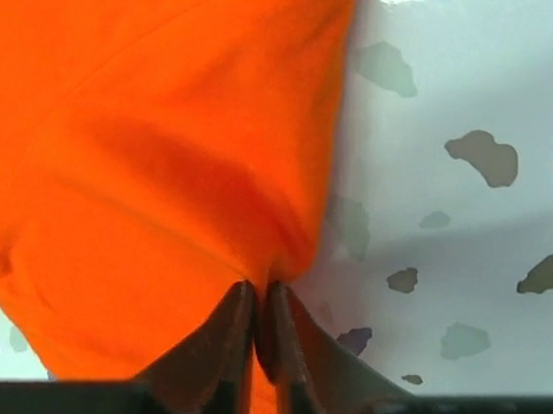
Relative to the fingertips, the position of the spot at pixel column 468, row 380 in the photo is lower.
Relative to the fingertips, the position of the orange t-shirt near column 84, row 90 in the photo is higher.
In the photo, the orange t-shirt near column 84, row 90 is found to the left of the gripper.
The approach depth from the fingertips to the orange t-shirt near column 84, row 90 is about 7 centimetres.
